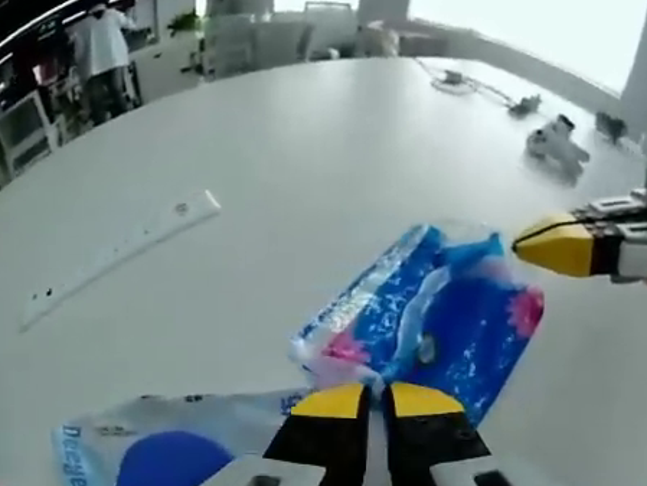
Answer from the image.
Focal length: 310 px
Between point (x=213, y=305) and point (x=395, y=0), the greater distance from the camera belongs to point (x=395, y=0).
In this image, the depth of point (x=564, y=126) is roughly 50.1 cm.
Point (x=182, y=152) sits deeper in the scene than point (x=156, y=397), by 27.3 cm.
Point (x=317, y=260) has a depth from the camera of 27.6 cm.
